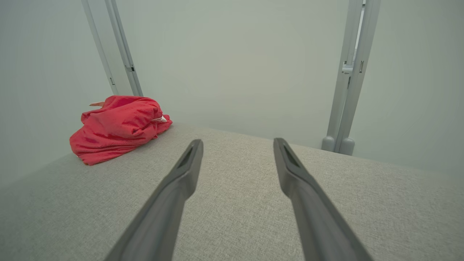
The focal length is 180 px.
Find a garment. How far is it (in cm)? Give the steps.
Position in the image: (117, 127)
Opposite edges: (70, 143), (160, 108)
Apparent size = √((160 - 70)² + (143 - 108)²) = 97 px
Real size ≈ 20.6 cm
Depth = focal length × real size / apparent size = 180 × 20.6 / 97 = 38.2 cm
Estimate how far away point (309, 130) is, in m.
0.631
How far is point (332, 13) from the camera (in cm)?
43.7
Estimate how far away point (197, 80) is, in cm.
73.9
